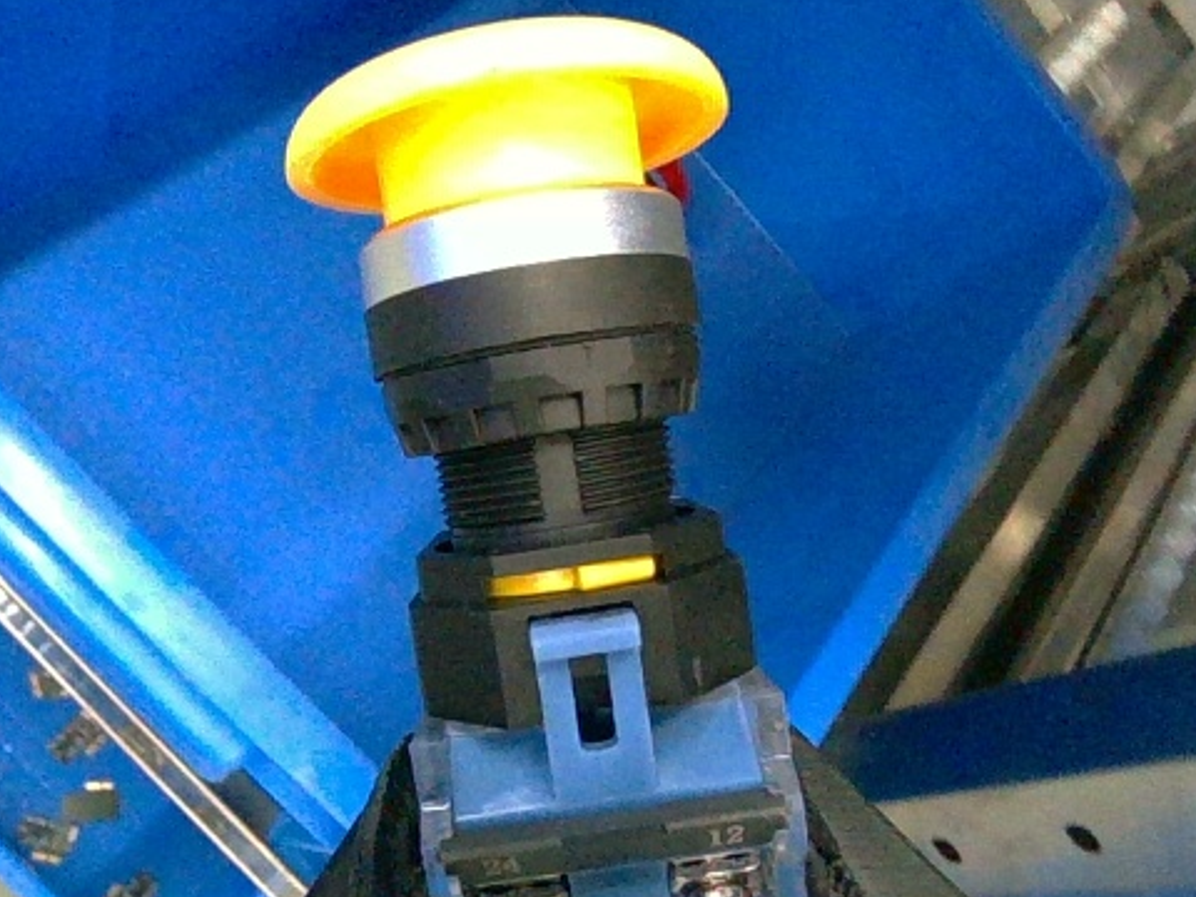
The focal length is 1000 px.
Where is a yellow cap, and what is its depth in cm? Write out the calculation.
Position in the image: (464, 115)
Edge pixels: (288, 148), (720, 78)
Span in pixels = √((720 - 288)² + (148 - 78)²) = 438 px
True span ≈ 3.6 cm
Depth = focal length × true span / span in pixels = 1000 × 3.6 / 438 = 8.2 cm
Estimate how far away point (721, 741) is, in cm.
8.1
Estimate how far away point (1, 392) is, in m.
0.217
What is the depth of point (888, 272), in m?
0.537
